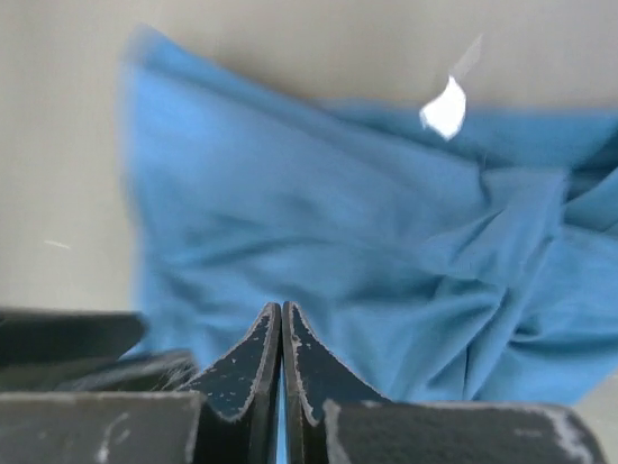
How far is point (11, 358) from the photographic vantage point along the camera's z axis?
0.174 meters

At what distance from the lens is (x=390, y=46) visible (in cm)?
23.3

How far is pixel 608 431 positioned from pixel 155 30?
0.335 meters

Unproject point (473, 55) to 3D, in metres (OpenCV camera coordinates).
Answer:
(0.080, -0.086, 0.221)

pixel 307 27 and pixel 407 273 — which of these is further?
pixel 307 27

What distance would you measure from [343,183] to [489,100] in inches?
3.26

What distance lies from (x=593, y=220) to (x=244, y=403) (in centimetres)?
18.4

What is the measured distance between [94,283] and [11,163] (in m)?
0.116

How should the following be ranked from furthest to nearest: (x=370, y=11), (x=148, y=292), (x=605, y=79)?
(x=148, y=292), (x=370, y=11), (x=605, y=79)

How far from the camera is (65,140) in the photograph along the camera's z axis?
30.6 centimetres

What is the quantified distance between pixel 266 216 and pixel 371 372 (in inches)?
3.72

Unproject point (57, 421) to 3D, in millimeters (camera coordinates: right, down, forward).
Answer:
(-18, 14, 31)

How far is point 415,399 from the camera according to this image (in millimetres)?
206

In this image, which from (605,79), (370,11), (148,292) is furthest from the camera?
(148,292)

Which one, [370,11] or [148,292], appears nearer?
[370,11]

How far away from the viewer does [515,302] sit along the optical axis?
0.633 feet

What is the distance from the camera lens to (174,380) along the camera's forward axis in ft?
0.595

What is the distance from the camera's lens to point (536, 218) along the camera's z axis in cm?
18.7

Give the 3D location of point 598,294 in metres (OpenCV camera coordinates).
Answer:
(0.123, 0.027, 0.189)

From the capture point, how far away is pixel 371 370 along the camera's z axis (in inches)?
8.50

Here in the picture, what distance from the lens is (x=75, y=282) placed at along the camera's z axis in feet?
1.028

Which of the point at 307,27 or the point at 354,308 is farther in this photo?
the point at 307,27

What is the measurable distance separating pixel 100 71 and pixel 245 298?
0.605 feet
